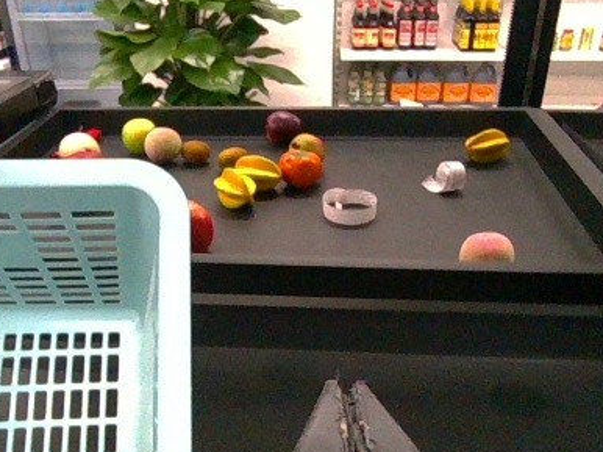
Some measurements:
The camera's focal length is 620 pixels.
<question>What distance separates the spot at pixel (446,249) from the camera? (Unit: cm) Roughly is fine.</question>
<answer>Around 103 centimeters.</answer>
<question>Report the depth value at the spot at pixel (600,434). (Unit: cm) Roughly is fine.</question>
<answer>Roughly 67 centimeters from the viewpoint.</answer>
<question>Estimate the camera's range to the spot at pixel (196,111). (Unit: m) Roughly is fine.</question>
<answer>That's 1.50 meters.</answer>
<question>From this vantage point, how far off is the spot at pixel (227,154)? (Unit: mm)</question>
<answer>Close to 1308 millimeters.</answer>
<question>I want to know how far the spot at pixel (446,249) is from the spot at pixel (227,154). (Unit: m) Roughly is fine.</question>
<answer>Roughly 0.52 meters.</answer>
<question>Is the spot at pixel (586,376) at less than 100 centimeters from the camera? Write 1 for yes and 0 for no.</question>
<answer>1</answer>
